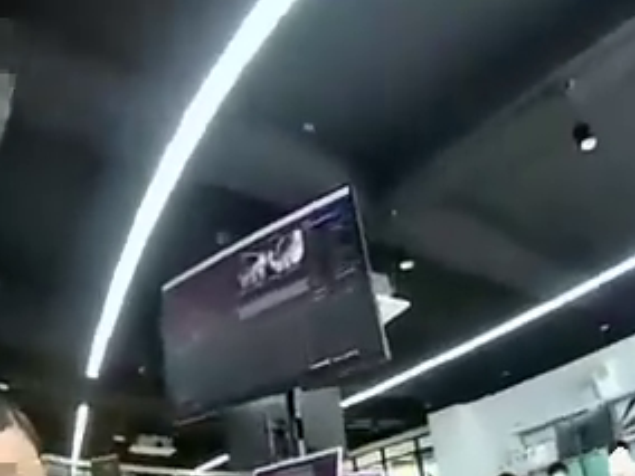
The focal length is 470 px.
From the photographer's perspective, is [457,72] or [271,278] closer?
[271,278]

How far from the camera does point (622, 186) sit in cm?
305.7

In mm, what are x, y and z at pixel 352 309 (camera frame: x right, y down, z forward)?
(63, 131, 866)

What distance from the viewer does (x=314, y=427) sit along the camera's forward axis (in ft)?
6.999

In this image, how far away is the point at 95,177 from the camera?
2.968m

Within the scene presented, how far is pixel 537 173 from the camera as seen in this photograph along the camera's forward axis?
3.053 meters

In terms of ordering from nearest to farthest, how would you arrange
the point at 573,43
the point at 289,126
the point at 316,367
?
the point at 316,367 < the point at 573,43 < the point at 289,126

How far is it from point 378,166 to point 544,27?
54.66 inches

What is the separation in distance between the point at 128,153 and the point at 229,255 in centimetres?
208.3

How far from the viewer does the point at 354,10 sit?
229.3 cm

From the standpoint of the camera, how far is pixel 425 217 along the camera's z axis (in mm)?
3471

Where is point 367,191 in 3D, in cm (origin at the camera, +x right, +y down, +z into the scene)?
(34.5, -32.9, 330.4)

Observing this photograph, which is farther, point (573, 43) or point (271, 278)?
point (573, 43)

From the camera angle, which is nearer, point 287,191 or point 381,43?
point 381,43

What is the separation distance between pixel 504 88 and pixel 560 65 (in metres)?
0.367

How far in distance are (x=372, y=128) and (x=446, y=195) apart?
79.3cm

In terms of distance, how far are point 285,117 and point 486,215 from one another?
1.690 metres

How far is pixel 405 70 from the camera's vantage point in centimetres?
256.4

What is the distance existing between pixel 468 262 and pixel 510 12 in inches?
87.46

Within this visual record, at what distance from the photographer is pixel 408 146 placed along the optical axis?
299.0cm

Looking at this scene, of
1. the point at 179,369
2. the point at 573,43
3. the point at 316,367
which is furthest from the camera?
the point at 573,43

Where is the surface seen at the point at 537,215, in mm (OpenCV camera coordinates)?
(1683, -203, 3373)

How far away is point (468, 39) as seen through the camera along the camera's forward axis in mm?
2369
